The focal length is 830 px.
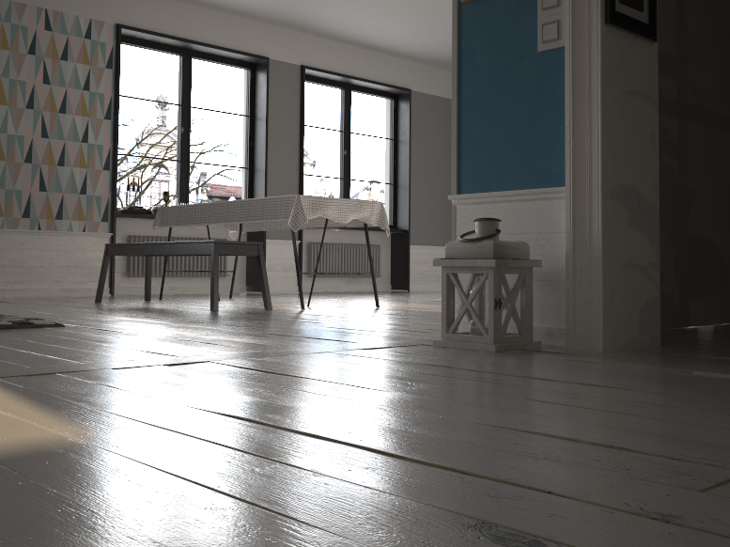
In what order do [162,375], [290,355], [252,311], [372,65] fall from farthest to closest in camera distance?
[372,65] > [252,311] > [290,355] > [162,375]

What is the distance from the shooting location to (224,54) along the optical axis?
8868mm

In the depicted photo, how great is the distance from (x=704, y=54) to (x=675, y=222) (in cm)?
100

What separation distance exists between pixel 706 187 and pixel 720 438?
3384 millimetres

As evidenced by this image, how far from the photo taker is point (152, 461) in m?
1.23

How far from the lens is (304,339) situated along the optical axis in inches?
131

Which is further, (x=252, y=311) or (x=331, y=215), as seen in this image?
(x=331, y=215)

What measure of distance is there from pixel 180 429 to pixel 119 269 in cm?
714

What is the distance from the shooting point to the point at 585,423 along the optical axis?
1563 mm

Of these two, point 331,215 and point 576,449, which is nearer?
point 576,449

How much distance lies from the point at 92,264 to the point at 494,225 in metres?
5.60

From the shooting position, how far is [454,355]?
2.79 metres

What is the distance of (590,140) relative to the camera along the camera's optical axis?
2982mm

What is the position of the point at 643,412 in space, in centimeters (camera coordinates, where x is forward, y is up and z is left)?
(172, -28, -57)

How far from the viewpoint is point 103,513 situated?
97 cm

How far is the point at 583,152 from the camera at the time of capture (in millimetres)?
2996

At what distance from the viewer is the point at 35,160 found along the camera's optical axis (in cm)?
738

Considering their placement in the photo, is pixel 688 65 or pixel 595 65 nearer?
pixel 595 65

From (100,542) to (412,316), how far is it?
14.0 feet

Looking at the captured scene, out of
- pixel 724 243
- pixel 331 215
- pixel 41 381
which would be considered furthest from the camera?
pixel 331 215

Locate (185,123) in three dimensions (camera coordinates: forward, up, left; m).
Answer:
(8.72, 1.59, 1.91)

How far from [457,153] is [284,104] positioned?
242 inches

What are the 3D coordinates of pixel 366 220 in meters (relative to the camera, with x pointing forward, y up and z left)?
(6.13, 0.39, -0.01)
